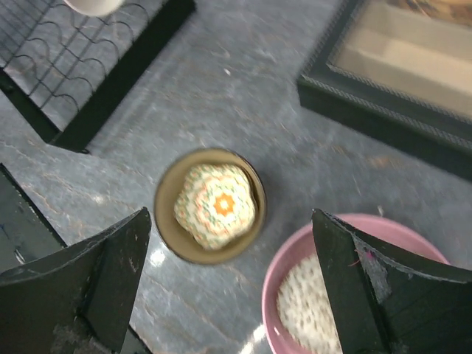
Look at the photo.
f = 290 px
For a robot that picked up the pink plate at (299, 246), which way would it carry it to reach the tan bowl at (181, 243), left or right in the frame?
Answer: left
Is the tan bowl at (181, 243) too wide to fit between gripper fingers opened all the way to 0.2 m? Yes or no?
Answer: no
